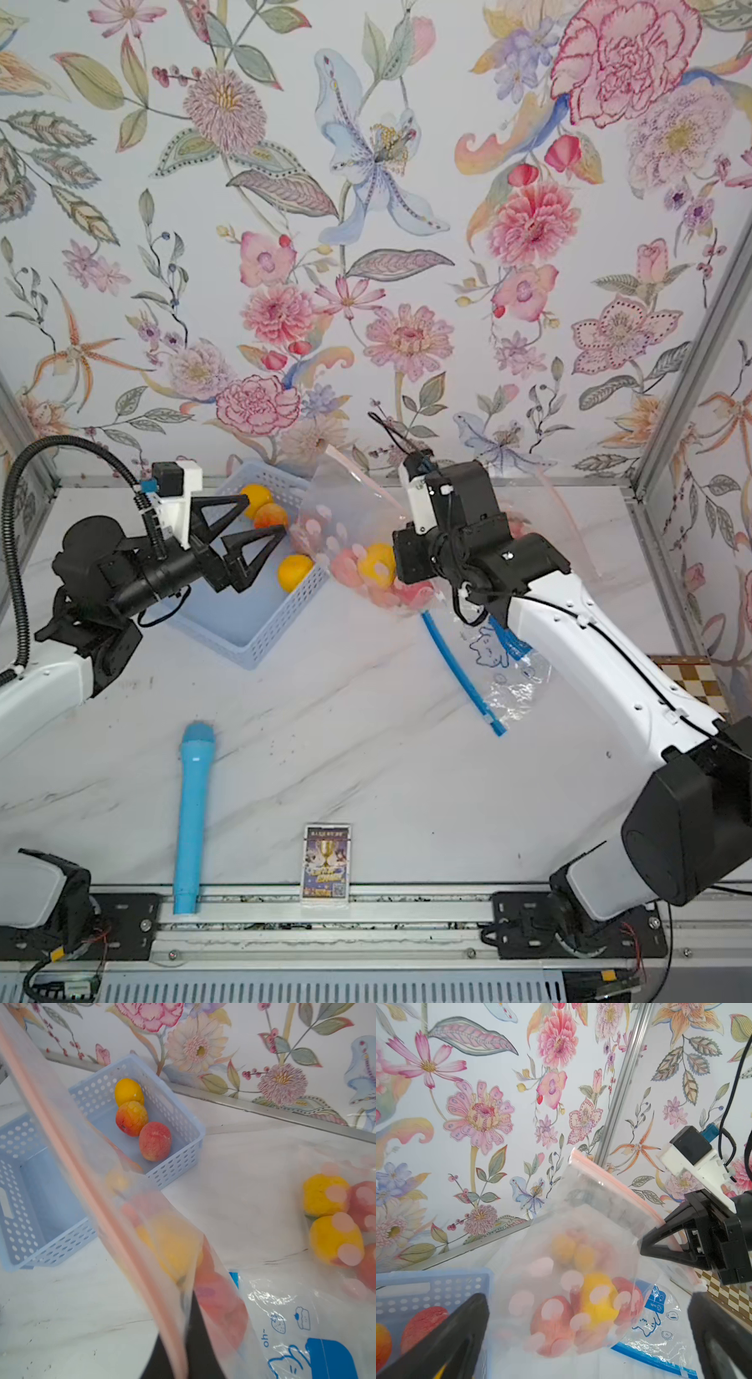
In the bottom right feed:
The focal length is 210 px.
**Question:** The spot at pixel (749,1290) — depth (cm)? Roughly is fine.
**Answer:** Roughly 59 centimetres.

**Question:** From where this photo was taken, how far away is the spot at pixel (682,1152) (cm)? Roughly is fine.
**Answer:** Roughly 19 centimetres.

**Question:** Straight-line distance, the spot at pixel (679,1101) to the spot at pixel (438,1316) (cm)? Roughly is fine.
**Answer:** Roughly 78 centimetres.

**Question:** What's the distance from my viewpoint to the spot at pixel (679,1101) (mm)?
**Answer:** Roughly 642 millimetres.

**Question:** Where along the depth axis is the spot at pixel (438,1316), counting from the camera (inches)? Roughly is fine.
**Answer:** Roughly 13 inches.

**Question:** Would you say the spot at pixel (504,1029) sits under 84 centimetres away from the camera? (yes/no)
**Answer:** Yes.

